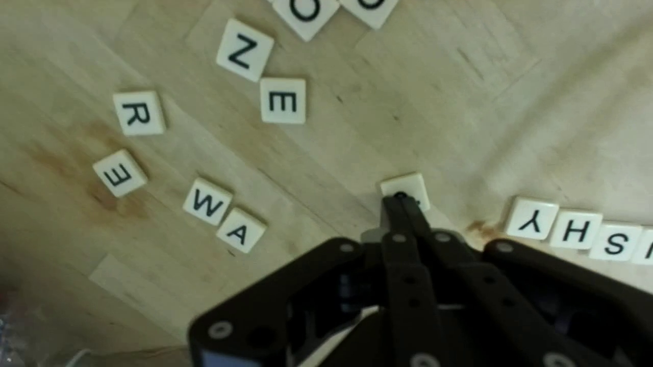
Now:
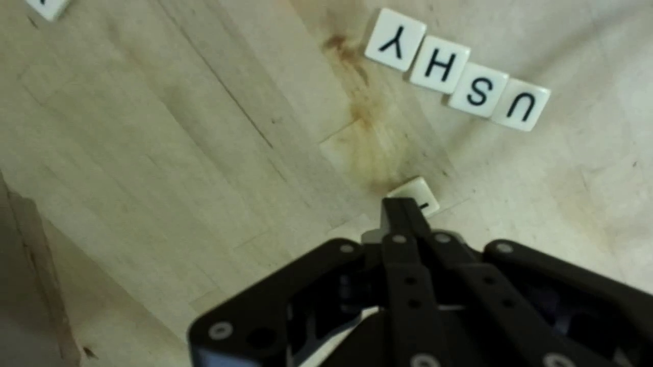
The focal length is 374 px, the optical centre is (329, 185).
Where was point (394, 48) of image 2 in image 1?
[532, 226]
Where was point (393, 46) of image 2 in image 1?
[530, 224]
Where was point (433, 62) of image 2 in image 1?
[570, 230]
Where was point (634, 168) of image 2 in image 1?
out of view
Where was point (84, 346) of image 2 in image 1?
out of view
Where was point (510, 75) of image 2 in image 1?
[645, 227]
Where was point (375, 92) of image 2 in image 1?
hidden
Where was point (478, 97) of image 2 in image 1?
[615, 248]
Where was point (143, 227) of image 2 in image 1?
out of view
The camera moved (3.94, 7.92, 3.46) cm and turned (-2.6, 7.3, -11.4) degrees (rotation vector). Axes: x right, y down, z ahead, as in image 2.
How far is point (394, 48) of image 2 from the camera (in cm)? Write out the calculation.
In image 1: (532, 226)
Lens distortion: small
With the camera's turn undone = (532, 226) rotated by (2.6, -7.3, 11.4) degrees = (464, 239)
Parallax in y = 239 - 48 = 191 px
Pixels from centre = 239 - 185 = 54 px
Depth = (focal length · move down - pixels from centre · move ahead) / parallax = (374 · 7.92 - 54 · 3.46) / 191 = (2962.08 - 186.84) / 191 = 2775.24 / 191 = 14.5 cm
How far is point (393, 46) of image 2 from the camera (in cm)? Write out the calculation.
In image 1: (530, 224)
Lens distortion: small
With the camera's turn undone = (530, 224) rotated by (2.6, -7.3, 11.4) degrees = (462, 237)
Parallax in y = 237 - 46 = 191 px
Pixels from centre = 237 - 185 = 52 px
Depth = (focal length · move down - pixels from centre · move ahead) / parallax = (374 · 7.92 - 52 · 3.46) / 191 = (2962.08 - 179.92) / 191 = 2782.16 / 191 = 14.6 cm
